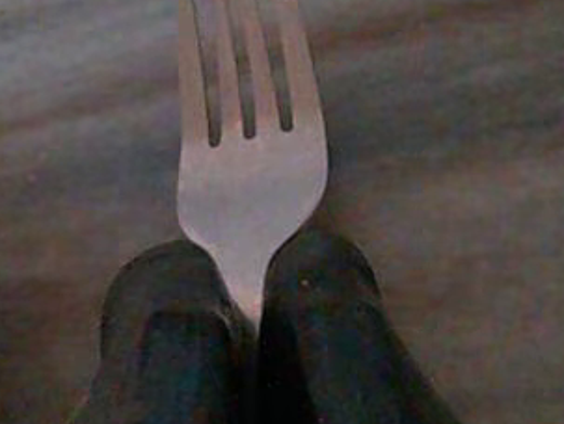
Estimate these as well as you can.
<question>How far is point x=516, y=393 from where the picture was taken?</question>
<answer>The depth of point x=516, y=393 is 3.4 in.</answer>
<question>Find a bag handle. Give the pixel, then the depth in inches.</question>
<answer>I can't see the bag handle here.</answer>
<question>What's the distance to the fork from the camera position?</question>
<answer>Relative to the camera, the fork sits at a depth of 4.4 in.</answer>
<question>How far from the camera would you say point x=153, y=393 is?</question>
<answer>Looking through the camera, point x=153, y=393 is about 2.5 in away.</answer>
